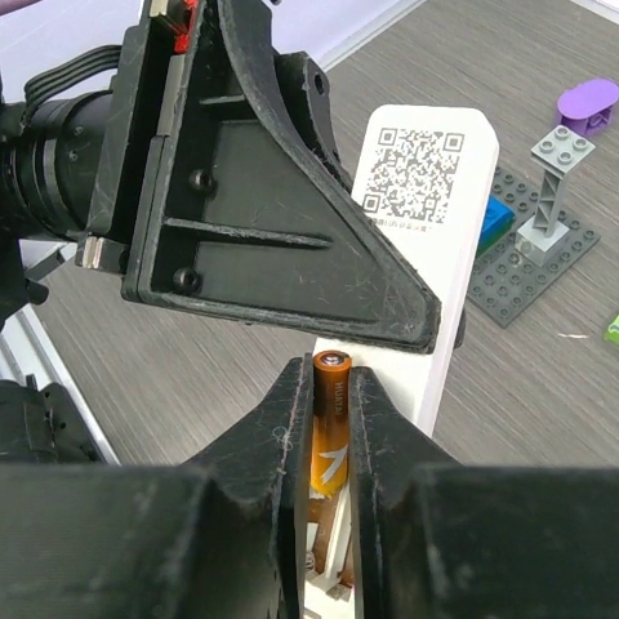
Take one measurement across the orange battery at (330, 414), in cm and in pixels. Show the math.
True size ≈ 3.7 cm
Edges: (329, 495), (332, 351)
Size in the image = √((332 - 329)² + (495 - 351)²) = 144 px
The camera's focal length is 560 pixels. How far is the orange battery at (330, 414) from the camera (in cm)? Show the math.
Distance from the camera = focal length · true size / size in the image = 560 · 3.7 / 144 = 14.4 cm
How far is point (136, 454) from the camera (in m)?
0.504
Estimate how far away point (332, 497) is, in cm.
14.6
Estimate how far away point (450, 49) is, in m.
0.657
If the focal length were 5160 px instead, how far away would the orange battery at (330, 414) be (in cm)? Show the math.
Distance from the camera = focal length · true size / size in the image = 5160 · 3.7 / 144 = 132.6 cm
